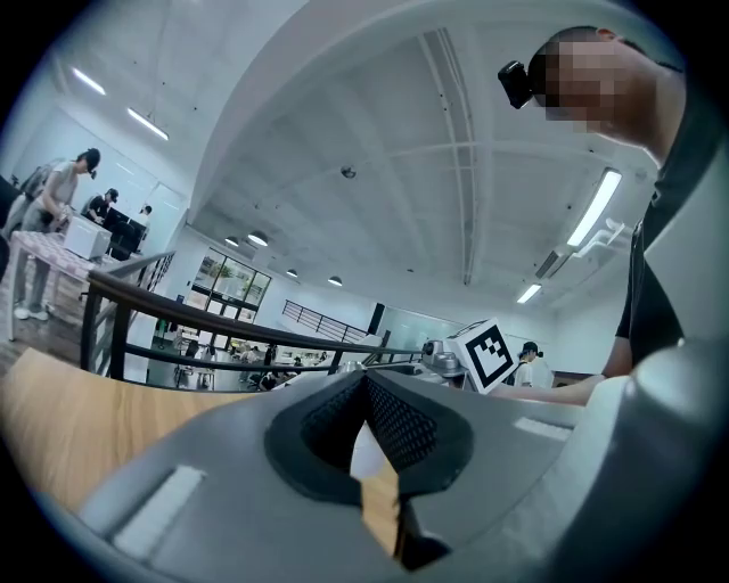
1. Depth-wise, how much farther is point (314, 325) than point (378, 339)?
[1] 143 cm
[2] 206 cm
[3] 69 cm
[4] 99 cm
4
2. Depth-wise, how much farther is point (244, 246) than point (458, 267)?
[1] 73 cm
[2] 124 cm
2
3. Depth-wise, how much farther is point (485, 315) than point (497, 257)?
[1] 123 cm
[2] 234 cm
1
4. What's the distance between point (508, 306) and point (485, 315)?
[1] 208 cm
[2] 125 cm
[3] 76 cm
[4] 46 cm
3
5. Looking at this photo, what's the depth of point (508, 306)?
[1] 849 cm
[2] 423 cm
2
